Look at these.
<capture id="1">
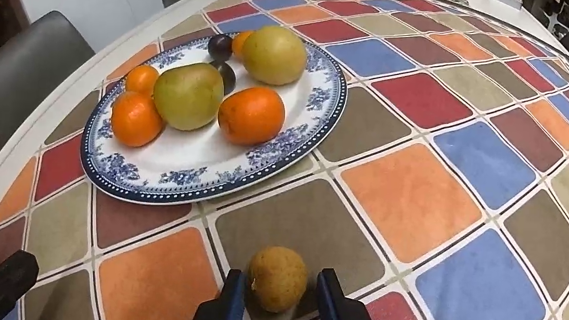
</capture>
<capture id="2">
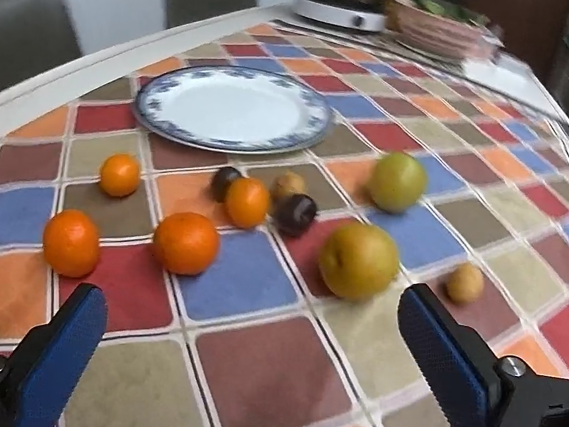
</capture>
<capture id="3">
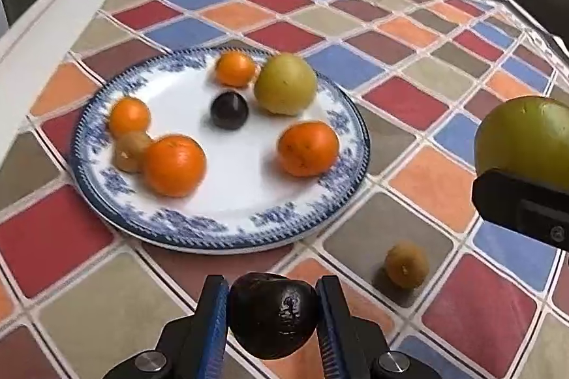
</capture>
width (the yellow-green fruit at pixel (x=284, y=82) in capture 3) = 4.6 cm
